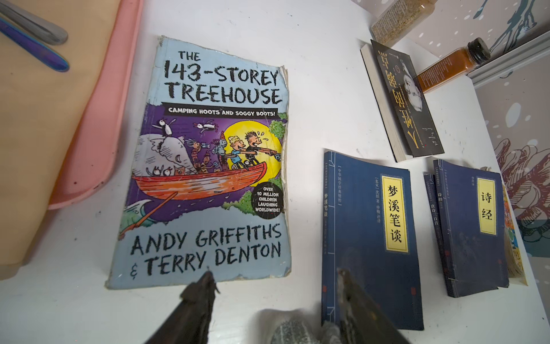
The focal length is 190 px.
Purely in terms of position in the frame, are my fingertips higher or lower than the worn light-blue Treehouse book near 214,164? The fingertips are lower in the frame.
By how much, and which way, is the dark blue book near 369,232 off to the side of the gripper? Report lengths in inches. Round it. 5 inches right, roughly.
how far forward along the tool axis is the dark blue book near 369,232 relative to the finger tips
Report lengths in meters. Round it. Estimated 0.13 meters.
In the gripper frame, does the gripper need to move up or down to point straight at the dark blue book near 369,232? In the gripper's own frame, the vertical direction toward the dark blue book near 369,232 is down.
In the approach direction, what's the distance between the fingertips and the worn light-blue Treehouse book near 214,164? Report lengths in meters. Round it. That'd be 0.10 meters.
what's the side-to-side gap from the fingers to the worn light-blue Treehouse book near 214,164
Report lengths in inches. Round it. 2 inches left to line up with the worn light-blue Treehouse book near 214,164.
